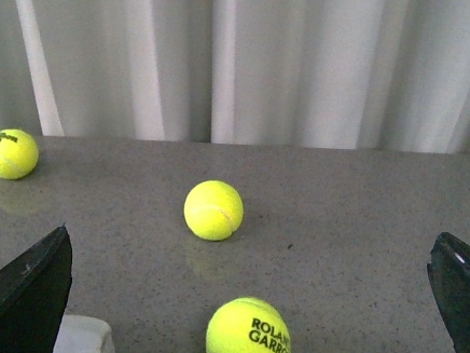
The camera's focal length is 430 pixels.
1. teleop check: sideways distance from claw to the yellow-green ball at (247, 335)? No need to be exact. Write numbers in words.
right two centimetres
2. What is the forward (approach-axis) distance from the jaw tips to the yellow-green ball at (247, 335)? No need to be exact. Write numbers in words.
thirteen centimetres
